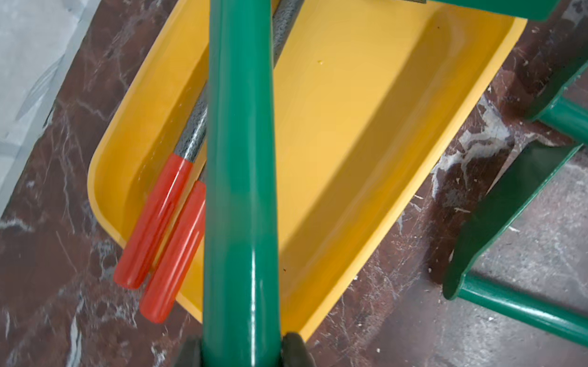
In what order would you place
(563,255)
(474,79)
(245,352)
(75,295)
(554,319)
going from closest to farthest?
(245,352), (474,79), (554,319), (563,255), (75,295)

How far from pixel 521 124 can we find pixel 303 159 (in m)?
0.190

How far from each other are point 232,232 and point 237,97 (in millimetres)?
37

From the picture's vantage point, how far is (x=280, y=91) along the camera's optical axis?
1.080ft

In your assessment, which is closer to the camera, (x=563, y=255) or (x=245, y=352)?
(x=245, y=352)

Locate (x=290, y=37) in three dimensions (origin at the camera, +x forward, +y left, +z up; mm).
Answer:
(329, 6, 144)

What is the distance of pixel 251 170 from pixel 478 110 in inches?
11.56

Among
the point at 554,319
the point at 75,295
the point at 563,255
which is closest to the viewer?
the point at 554,319

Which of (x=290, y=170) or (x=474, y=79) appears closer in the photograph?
(x=474, y=79)

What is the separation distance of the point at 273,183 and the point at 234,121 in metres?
0.020

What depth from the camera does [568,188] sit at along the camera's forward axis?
306 mm

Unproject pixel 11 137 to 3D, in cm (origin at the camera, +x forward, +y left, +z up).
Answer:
(37.4, 38.7, 5.9)

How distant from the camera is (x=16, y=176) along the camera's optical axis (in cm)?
37.5

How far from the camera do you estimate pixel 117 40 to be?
1.170 ft

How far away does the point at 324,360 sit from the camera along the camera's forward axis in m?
0.323

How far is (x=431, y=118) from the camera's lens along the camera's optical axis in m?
0.299

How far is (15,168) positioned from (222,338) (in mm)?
473

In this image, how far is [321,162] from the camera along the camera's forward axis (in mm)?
324

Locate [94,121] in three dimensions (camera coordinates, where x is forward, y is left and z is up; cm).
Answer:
(35.8, 24.9, 7.3)

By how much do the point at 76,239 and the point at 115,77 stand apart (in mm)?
195

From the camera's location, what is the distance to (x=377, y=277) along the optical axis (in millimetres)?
320

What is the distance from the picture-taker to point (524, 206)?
25.4 centimetres

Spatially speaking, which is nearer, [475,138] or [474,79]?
[474,79]
